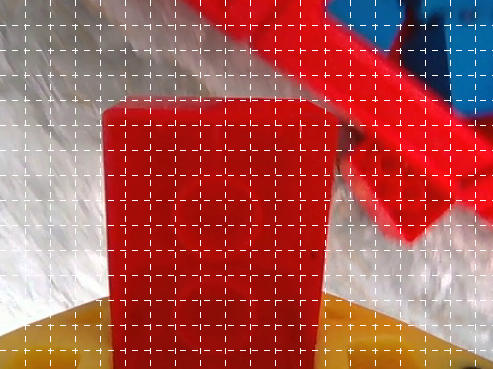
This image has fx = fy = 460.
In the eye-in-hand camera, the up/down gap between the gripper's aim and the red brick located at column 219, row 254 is 3.3 centimetres up.
